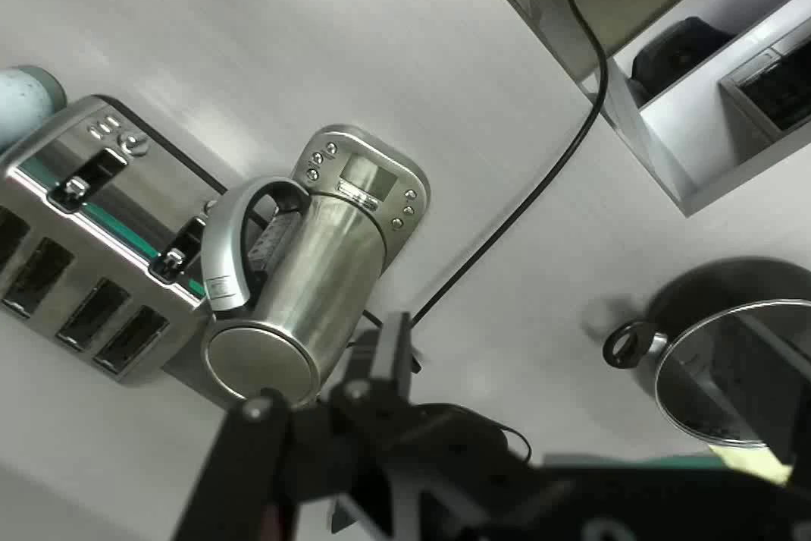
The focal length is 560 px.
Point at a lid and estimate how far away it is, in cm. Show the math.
Pixel: (254, 360)
Edge pixels: (205, 357), (311, 370)
Apparent span = √((311 − 205)² + (370 − 357)²) = 107 px
Real span ≈ 11.4 cm
Depth = focal length × real span / apparent span = 560 × 11.4 / 107 = 59.7 cm
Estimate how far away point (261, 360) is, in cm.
58.7
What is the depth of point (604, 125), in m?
0.644
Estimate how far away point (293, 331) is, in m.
0.577
